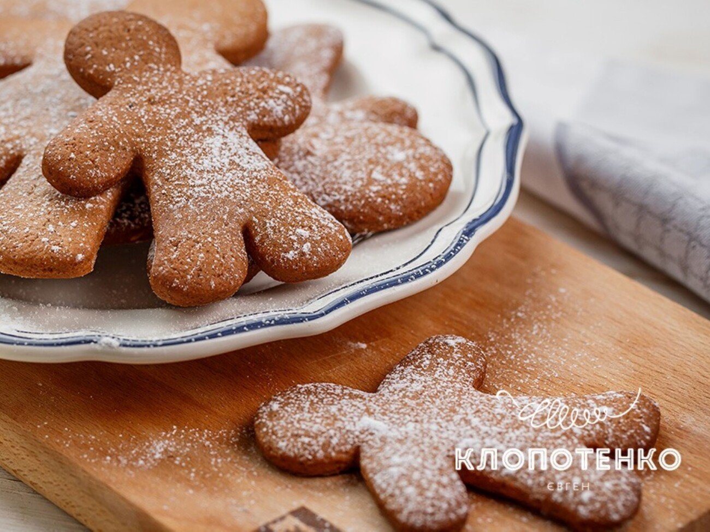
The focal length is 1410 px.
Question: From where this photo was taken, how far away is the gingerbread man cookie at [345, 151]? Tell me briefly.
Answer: From the lens, the gingerbread man cookie at [345, 151] is about 409 mm away.

